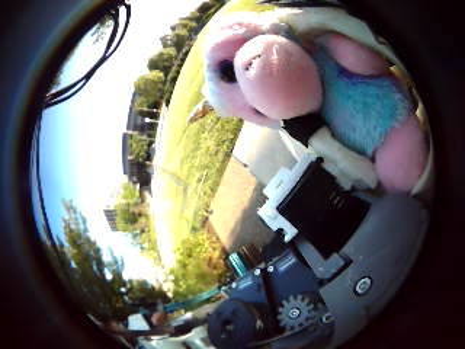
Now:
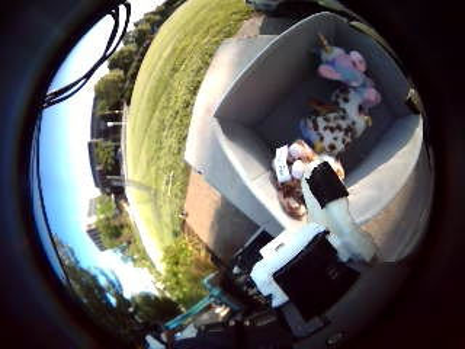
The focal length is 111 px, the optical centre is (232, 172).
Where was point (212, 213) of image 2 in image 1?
[238, 213]
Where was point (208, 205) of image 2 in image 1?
[235, 205]
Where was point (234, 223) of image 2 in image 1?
[258, 224]
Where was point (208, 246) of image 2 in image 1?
[225, 246]
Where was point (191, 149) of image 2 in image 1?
[240, 145]
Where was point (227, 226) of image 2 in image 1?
[249, 227]
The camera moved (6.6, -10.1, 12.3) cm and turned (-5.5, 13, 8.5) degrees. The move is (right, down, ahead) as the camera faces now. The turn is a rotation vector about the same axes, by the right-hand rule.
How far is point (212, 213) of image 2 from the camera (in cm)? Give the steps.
Match in image 1: (238, 213)
Lens distortion: small
Corrected for the turn = (238, 213) rotated by (5.5, -13, -8.5) degrees = (218, 202)
Shift in y = 202 - 213 = -11 px
Pixels from centre = 202 - 172 = 30 px
Depth = (focal length * move down - pixels from centre * move ahead) / shift = (111 * (-10.1) - 30 * 12.3) / (-11) = (-1121.1 - 369) / (-11) = -1490.1 / (-11) = 135.5 cm
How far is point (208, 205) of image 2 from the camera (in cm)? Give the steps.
Match in image 1: (235, 205)
Lens distortion: small
Corrected for the turn = (235, 205) rotated by (5.5, -13, -8.5) degrees = (214, 195)
Shift in y = 195 - 205 = -10 px
Pixels from centre = 195 - 172 = 23 px
Depth = (focal length * move down - pixels from centre * move ahead) / shift = (111 * (-10.1) - 23 * 12.3) / (-10) = (-1121.1 - 282.9) / (-10) = -1404 / (-10) = 140.4 cm
